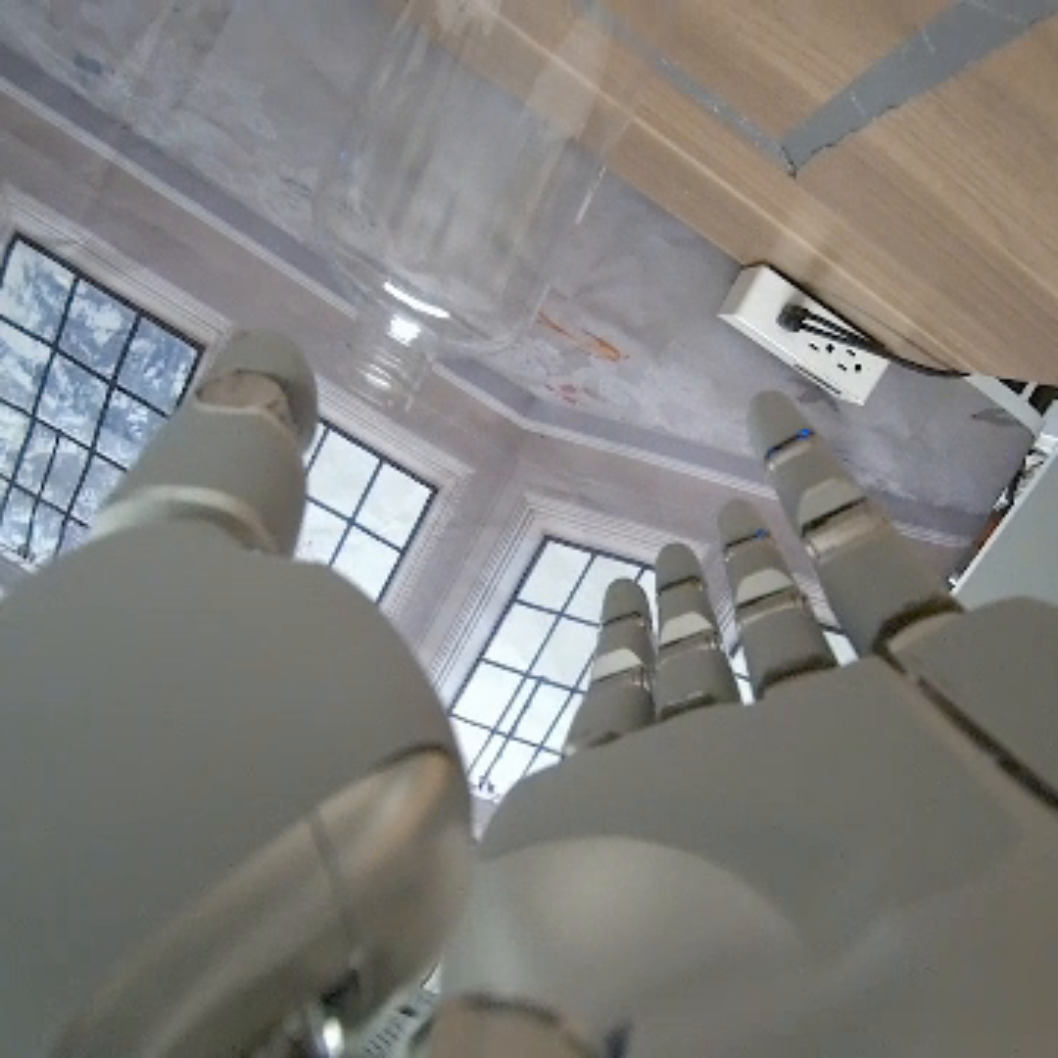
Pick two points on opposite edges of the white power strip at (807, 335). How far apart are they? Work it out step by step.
True span ≈ 14.2 cm
Edges: (736, 286), (874, 382)
Span in the image = √((874 − 736)² + (382 − 286)²) = 168 px
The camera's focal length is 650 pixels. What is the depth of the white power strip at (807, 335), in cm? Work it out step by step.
Distance from the camera = focal length × true span / span in the image = 650 × 14.2 / 168 = 54.9 cm
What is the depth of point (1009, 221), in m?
0.261
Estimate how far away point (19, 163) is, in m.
0.543
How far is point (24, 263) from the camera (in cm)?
56.2
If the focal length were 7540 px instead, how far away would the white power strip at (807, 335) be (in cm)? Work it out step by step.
Distance from the camera = focal length × true span / span in the image = 7540 × 14.2 / 168 = 637.3 cm
